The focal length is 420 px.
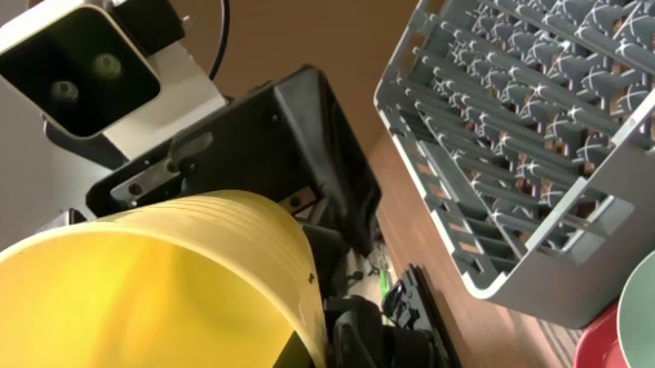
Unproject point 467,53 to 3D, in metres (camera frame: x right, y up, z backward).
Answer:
(0.209, 0.196, -0.630)

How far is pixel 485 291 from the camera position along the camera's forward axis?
35.1 centimetres

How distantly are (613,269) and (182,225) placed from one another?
35.8cm

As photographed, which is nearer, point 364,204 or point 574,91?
point 364,204

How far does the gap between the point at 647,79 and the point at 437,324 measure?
14.35 inches

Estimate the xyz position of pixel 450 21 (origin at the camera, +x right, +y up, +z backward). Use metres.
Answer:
(0.194, 0.257, -0.665)

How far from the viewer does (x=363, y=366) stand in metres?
0.07

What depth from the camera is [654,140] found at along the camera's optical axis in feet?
0.91

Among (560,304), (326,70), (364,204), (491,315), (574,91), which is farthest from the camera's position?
(326,70)

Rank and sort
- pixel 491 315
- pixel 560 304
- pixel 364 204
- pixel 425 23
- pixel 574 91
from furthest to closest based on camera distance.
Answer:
pixel 425 23
pixel 491 315
pixel 574 91
pixel 560 304
pixel 364 204

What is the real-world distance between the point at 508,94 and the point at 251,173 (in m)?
0.42

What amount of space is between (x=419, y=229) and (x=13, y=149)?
1.25 m

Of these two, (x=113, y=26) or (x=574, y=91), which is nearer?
(x=113, y=26)

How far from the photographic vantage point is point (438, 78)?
2.222ft

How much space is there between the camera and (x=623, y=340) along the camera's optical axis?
0.28 meters

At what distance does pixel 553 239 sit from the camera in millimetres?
328

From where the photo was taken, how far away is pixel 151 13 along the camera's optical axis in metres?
0.16

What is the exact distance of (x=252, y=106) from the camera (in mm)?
170

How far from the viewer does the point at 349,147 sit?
169 millimetres

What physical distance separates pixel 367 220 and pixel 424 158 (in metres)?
0.46

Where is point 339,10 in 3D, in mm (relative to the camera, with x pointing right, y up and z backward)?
(23, 337, -819)

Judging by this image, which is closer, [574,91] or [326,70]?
[574,91]
